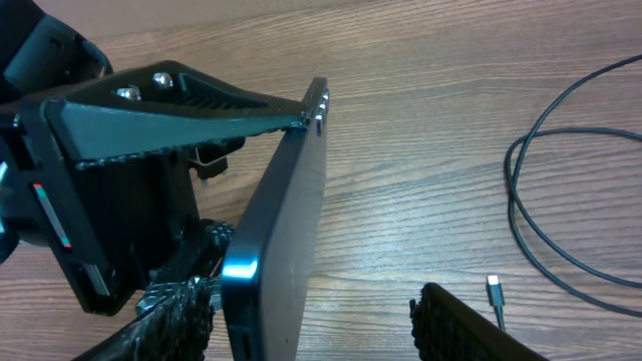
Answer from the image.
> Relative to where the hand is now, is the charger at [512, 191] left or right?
right
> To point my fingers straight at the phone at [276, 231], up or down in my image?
up
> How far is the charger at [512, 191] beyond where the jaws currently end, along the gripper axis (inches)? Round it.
roughly 9 inches
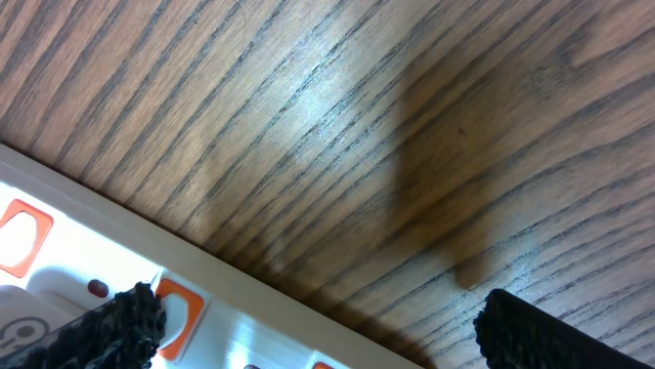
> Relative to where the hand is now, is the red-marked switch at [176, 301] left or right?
left
